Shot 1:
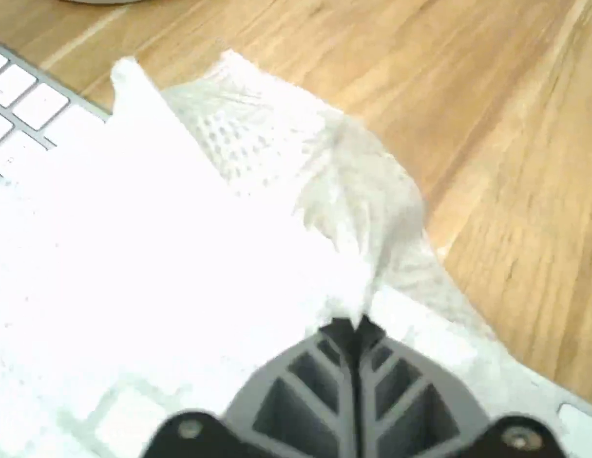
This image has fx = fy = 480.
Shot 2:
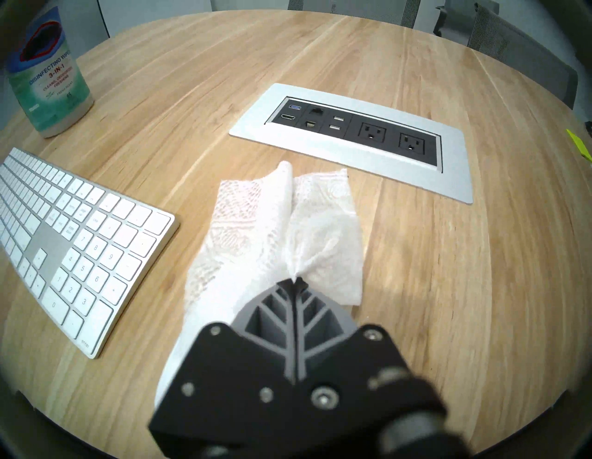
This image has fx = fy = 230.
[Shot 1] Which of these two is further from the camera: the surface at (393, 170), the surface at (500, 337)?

surface at (393, 170)

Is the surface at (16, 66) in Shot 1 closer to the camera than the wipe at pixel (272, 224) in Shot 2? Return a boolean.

False

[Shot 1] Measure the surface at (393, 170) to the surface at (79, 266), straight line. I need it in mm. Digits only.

102

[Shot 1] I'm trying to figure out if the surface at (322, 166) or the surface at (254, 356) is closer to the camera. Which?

surface at (254, 356)

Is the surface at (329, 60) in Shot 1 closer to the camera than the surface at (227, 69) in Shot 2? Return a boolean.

True

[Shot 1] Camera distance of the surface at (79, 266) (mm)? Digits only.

138

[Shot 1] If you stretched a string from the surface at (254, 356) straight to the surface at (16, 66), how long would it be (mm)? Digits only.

141

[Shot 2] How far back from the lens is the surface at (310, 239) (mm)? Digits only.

140

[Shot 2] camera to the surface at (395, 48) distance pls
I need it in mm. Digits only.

386

